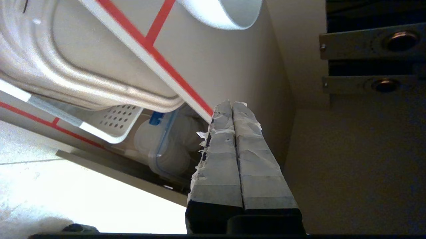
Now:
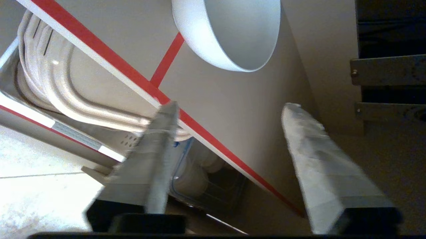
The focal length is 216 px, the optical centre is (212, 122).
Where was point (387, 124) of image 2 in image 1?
[349, 98]
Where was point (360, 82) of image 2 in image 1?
[327, 56]
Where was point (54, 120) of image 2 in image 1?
[29, 94]
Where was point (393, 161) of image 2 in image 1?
[354, 130]
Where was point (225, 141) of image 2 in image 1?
[212, 106]
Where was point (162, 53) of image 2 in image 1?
[156, 11]
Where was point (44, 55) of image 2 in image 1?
[23, 13]
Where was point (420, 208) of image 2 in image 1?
[375, 167]
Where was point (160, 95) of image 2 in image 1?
[155, 53]
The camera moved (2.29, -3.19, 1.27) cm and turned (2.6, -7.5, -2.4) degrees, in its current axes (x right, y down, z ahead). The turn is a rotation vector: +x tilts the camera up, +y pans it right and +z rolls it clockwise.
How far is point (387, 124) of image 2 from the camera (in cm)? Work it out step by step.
In image 1: (349, 98)
Lens distortion: too large to triangulate
Estimated depth ≈ 56.3 cm
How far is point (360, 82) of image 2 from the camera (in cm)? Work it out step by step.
In image 1: (327, 56)
Lens distortion: small
With the camera's turn undone = (327, 56) rotated by (-2.6, 7.5, 2.4) degrees = (367, 67)
Disparity in y = 67 - 82 = -15 px
Pixels from centre = 67 - 122 = -55 px
Depth = (focal length × move down - pixels from centre × move ahead) / disparity = (216 × (-3.19) - (-55) × 1.27) / (-15) = (-689.04 - (-69.85)) / (-15) = -619.19 / (-15) = 41.3 cm
